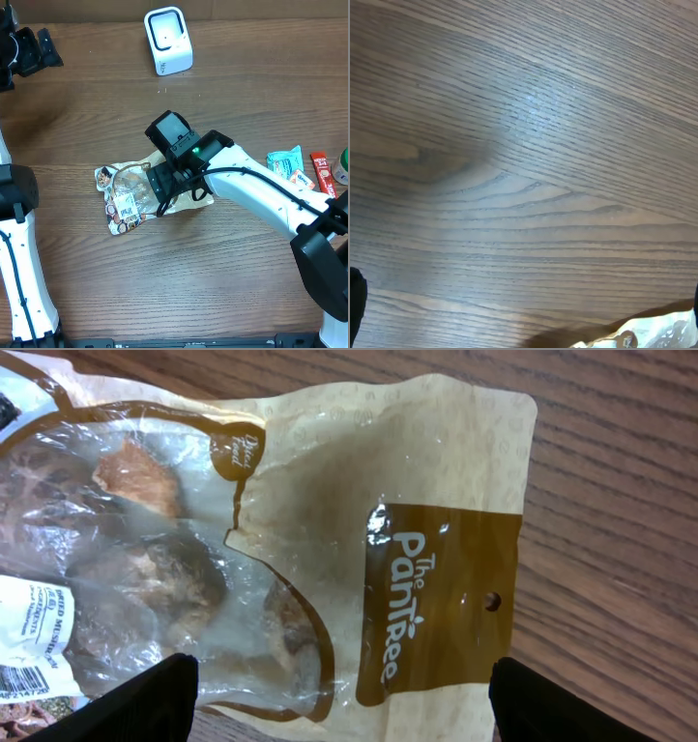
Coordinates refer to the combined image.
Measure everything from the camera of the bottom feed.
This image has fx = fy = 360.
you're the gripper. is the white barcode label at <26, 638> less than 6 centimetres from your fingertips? No
